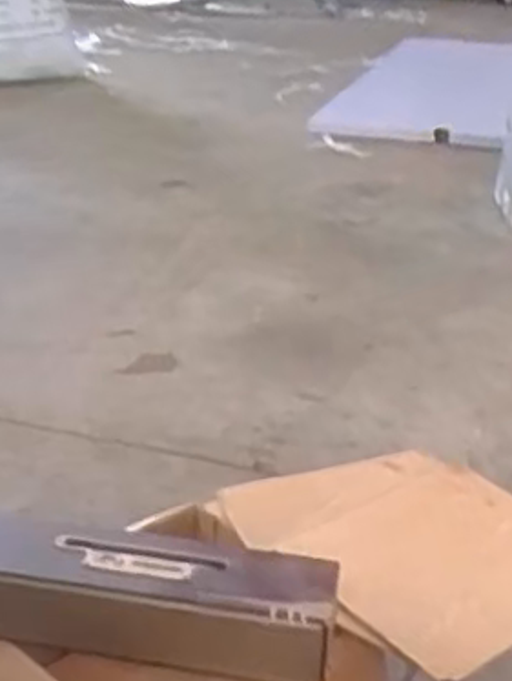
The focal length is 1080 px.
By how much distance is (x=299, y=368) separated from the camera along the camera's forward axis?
1993 mm

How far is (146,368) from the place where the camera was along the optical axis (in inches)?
76.54

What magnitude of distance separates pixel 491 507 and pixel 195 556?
15.70 inches

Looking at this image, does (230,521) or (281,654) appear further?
(230,521)

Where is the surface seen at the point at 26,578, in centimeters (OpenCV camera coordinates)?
(-22.3, 23.1, 102.4)

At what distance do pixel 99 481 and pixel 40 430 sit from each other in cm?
19.6

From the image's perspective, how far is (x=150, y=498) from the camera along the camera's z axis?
1586 millimetres

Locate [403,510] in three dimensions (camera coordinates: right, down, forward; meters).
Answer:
(0.171, 0.199, 1.261)

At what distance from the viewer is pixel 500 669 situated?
1212mm

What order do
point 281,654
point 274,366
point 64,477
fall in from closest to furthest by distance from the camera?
point 281,654, point 64,477, point 274,366

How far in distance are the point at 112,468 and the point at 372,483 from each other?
48.5 cm

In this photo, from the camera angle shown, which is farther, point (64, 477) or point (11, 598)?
point (64, 477)

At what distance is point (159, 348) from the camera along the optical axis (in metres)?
2.034

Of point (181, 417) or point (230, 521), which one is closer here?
point (230, 521)

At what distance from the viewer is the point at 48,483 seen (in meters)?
1.616

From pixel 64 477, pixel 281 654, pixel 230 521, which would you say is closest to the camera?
pixel 281 654

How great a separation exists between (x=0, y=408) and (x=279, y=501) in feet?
2.388

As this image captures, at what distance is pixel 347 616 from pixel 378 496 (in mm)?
234

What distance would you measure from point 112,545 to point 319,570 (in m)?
0.211

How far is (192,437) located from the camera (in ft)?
5.628

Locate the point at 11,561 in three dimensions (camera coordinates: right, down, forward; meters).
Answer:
(-0.241, 0.219, 1.038)

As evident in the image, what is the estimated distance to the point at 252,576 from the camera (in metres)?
1.013

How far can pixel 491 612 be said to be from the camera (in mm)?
1086
